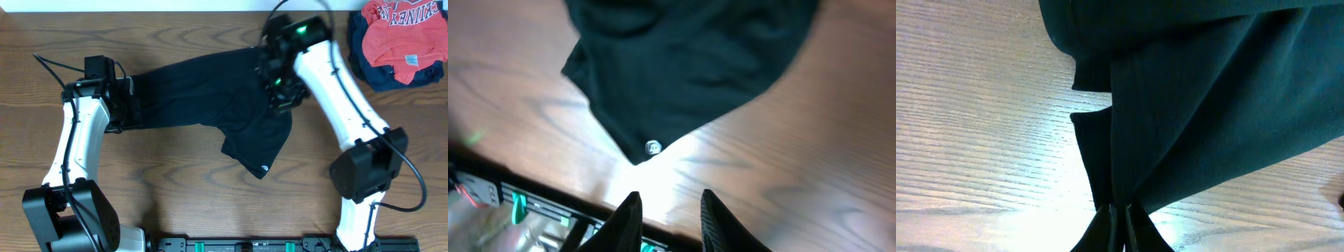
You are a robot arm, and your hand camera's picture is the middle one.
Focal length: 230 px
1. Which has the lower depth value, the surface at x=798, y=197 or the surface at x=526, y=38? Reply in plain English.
I'd say the surface at x=526, y=38.
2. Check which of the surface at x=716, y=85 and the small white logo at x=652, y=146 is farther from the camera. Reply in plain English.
The small white logo at x=652, y=146.
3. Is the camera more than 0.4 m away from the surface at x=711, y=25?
No.
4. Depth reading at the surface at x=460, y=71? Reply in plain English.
Looks like 0.289 m.
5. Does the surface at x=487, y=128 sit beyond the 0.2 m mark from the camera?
Yes.
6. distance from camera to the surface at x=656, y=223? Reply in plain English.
Roughly 0.387 m from the viewpoint.
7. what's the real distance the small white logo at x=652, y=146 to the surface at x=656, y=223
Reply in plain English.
Just about 0.170 m.
